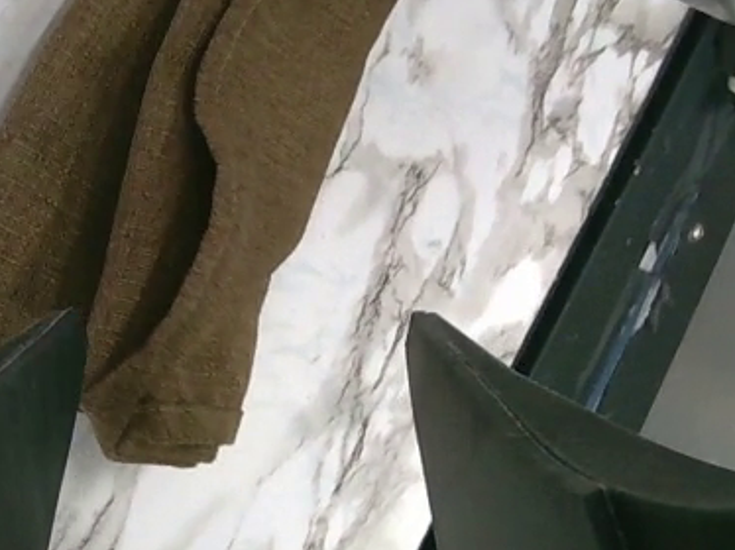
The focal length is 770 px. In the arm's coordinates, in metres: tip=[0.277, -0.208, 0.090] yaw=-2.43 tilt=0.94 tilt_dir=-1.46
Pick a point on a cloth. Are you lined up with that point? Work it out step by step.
Cloth: at (142, 189)
Going straight down, the gripper lands at: (148, 296)
Error right in the picture ≈ 0.002 m
Error up in the picture ≈ 0.024 m
Picture right, in the arm's axes = (cos(yaw), sin(yaw)) = (cos(-2.43), sin(-2.43)) = (-0.757, -0.653)
Picture up, in the arm's axes = (-sin(yaw), cos(yaw)) = (0.653, -0.757)
Move = error right · picture right + error up · picture up = 0.002 · (-0.757, -0.653) + 0.024 · (0.653, -0.757) = (0.014, -0.019) m
New position = tip + move = (0.277, -0.208) + (0.014, -0.019) = (0.291, -0.227) m
Distance to move = √(0.014² + (-0.019)²) = 0.024 m
Lined up (within 0.02 m)? 0.024 ≥ 0.02, so no
